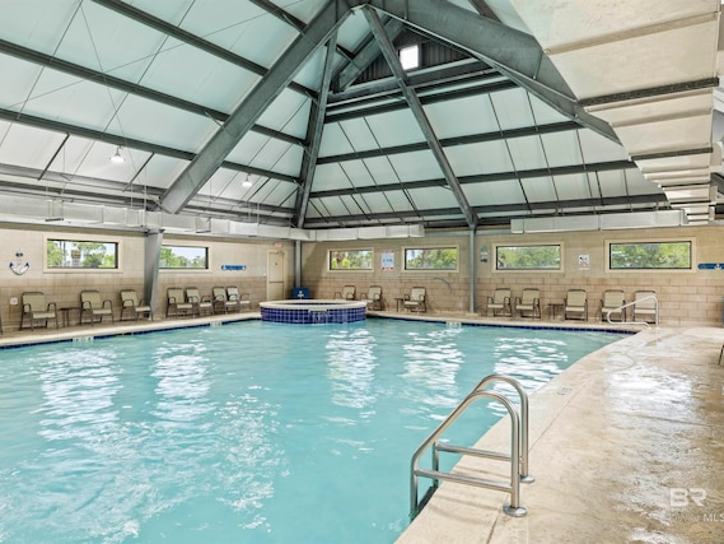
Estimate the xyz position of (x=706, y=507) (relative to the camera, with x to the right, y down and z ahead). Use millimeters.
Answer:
(1720, 1176, 2405)

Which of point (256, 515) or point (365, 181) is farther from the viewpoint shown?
point (365, 181)

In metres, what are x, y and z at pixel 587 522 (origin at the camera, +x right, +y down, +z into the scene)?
(1.04, 1.16, 2.21)

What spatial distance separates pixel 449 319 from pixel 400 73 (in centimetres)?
607

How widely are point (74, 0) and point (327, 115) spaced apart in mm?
5814

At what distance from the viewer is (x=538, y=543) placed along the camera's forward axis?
6.67ft

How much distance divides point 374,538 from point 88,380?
4971 mm

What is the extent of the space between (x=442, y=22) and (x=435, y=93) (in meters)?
2.77

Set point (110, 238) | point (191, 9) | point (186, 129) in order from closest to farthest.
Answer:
point (191, 9)
point (186, 129)
point (110, 238)

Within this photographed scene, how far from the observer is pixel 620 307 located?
10473 millimetres

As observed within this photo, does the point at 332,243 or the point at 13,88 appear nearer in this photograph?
the point at 13,88

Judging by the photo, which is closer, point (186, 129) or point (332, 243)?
point (186, 129)

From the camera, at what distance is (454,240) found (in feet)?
45.4

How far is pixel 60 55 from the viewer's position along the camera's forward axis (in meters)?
6.93

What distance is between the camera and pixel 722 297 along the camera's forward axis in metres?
10.5

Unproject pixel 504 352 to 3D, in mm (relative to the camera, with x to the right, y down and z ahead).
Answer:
(2424, 1368, 8104)

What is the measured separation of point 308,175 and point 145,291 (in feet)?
17.1

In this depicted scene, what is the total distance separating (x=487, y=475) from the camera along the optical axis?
277 cm

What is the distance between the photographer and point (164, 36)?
737 cm

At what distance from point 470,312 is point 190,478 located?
35.6 feet

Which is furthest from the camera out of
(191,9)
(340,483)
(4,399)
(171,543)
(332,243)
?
(332,243)

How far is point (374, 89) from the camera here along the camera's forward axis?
10.1 meters

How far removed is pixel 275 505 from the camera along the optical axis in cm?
293
